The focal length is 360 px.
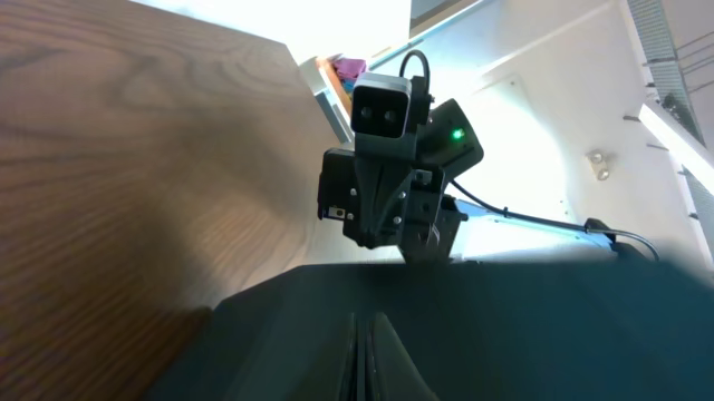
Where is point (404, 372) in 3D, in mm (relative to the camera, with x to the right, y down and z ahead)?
(8, 30, 62)

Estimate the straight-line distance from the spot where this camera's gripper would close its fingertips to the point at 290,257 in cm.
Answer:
37.5

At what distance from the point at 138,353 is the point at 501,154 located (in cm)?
290.6

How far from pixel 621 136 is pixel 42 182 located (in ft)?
10.96

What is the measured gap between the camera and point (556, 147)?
277.9 centimetres

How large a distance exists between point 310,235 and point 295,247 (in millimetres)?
67

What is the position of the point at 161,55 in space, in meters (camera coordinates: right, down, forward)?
(-0.218, -0.160, 0.394)

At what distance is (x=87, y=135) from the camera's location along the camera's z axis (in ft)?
0.86

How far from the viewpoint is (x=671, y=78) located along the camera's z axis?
2.30 metres

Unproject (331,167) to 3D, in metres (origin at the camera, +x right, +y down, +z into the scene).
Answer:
(-0.023, -0.027, 0.298)

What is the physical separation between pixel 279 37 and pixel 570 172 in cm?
272.8

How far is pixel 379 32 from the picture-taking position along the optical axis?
1323 millimetres

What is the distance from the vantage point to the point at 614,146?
8.993 feet

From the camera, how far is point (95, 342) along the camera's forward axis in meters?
0.20

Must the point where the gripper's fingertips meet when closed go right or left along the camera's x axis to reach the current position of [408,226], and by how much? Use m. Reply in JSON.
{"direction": "right", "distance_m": 0.042}

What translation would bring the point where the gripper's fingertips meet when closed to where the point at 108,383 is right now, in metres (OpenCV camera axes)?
(-0.140, 0.069, 0.105)

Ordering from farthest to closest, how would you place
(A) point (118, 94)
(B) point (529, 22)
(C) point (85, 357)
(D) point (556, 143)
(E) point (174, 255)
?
(D) point (556, 143) → (B) point (529, 22) → (A) point (118, 94) → (E) point (174, 255) → (C) point (85, 357)

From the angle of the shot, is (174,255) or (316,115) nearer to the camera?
(174,255)

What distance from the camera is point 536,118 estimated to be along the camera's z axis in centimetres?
271.3

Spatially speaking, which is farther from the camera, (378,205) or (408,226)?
(408,226)

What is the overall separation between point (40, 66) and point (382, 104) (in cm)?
24.2

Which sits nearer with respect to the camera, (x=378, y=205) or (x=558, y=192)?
(x=378, y=205)

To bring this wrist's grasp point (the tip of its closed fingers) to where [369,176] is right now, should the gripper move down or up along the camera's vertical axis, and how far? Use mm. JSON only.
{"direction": "up", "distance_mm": 52}

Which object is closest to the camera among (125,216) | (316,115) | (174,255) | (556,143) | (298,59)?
(125,216)

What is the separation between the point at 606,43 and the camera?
99.00 inches

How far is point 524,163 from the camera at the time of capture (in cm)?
282.9

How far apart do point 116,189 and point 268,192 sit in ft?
0.74
